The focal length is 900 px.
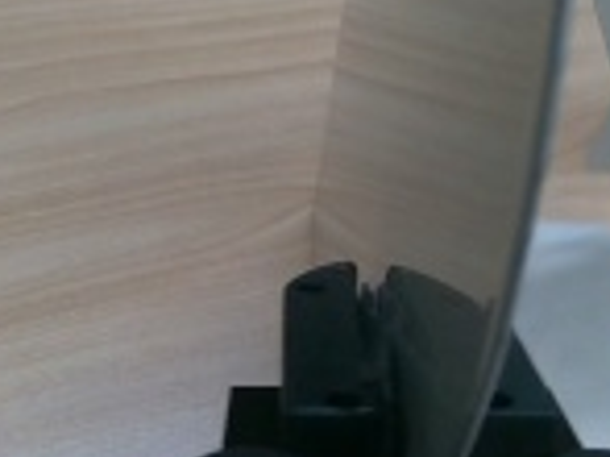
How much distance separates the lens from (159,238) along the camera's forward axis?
26.6 cm

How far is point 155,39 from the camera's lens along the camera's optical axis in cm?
31.8

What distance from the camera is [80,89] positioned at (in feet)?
0.98

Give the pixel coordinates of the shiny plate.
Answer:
[458,101]

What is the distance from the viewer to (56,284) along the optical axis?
24.3 cm

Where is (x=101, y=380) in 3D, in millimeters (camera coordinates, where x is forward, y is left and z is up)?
(225, 51, -38)

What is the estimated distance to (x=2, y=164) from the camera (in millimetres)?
268

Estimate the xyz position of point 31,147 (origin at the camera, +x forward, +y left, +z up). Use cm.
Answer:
(27.7, 8.4, 2.5)

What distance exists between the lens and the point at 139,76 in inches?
12.08

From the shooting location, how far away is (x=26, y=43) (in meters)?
0.30

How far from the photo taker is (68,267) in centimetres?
24.8
